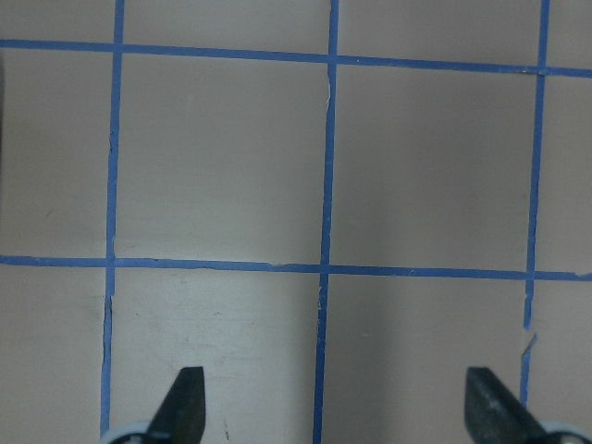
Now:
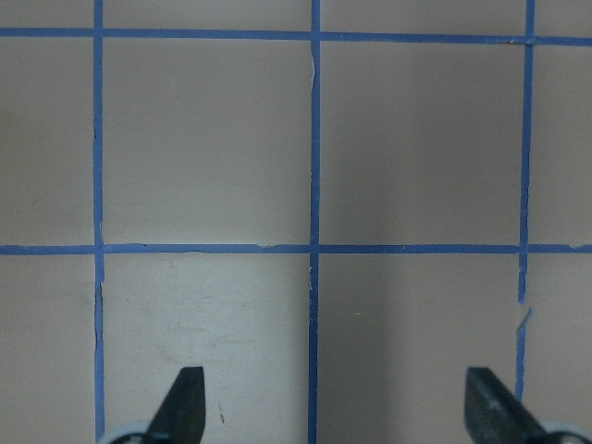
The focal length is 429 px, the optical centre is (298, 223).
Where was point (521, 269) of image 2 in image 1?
[527, 295]
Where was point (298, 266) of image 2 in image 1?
[307, 286]
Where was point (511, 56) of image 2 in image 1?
[523, 86]
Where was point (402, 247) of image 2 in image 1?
[411, 270]
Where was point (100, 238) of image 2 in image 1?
[112, 251]
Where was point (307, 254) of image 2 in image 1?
[317, 274]
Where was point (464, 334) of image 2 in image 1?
[470, 358]
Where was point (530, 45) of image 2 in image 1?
[542, 76]
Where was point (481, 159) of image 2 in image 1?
[491, 186]
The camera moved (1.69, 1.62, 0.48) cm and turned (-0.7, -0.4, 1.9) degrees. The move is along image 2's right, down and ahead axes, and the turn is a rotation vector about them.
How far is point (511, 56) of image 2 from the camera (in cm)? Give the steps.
In image 1: (523, 86)
Lens distortion: small
With the camera's turn undone = (523, 86) rotated by (0.7, 0.4, -1.9) degrees = (523, 72)
Shift in y = 72 - 56 = 16 px
Pixels from centre = 72 - 223 = -151 px
Depth = (focal length * move down - pixels from centre * move ahead) / shift = (429 * 1.62 - (-151) * 0.48) / 16 = (694.98 - (-72.48)) / 16 = 767.46 / 16 = 48.0 cm
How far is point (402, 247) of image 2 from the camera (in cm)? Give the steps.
In image 1: (411, 270)
Lens distortion: small
With the camera's turn undone = (411, 270) rotated by (0.7, 0.4, -1.9) degrees = (415, 261)
Shift in y = 261 - 247 = 14 px
Pixels from centre = 261 - 223 = 38 px
Depth = (focal length * move down - pixels from centre * move ahead) / shift = (429 * 1.62 - 38 * 0.48) / 14 = (694.98 - 18.24) / 14 = 676.74 / 14 = 48.3 cm
